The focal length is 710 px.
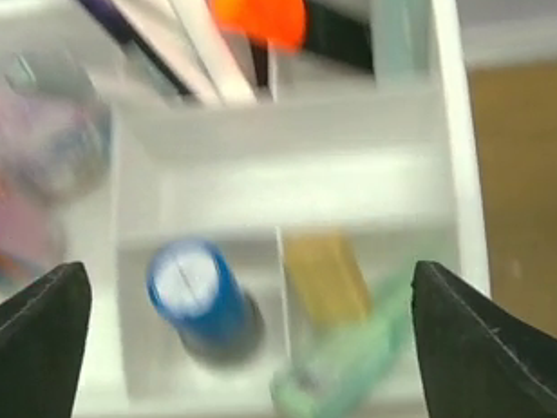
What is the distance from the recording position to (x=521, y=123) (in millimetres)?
528

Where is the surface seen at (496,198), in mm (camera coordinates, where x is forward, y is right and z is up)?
(508, 156, 8)

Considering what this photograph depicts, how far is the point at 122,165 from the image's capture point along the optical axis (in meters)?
0.275

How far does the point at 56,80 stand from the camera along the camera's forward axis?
302mm

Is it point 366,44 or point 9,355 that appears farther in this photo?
point 366,44

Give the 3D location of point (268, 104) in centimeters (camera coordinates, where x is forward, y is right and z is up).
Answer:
(26.7, -0.4, 4.0)

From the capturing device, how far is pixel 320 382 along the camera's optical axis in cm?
24.0

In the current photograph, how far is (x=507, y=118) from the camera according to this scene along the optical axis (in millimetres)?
532

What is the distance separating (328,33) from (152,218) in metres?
0.102

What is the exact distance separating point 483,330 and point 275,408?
6.33 inches

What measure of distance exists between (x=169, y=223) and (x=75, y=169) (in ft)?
0.186

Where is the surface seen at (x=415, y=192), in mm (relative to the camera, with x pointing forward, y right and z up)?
(262, 50, 6)

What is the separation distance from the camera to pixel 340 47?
28.3 cm

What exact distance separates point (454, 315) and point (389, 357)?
0.135 metres

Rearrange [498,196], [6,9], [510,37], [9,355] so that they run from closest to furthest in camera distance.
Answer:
[9,355] < [6,9] < [498,196] < [510,37]

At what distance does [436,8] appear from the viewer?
263 millimetres

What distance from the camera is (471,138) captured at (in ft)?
0.803

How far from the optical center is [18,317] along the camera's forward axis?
0.113 metres

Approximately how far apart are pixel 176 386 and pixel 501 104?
369 millimetres

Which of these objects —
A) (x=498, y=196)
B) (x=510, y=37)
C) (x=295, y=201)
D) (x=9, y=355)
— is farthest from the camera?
(x=510, y=37)

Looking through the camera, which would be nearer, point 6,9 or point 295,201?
point 295,201

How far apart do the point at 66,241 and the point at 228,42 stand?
0.113 meters

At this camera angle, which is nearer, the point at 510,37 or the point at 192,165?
the point at 192,165
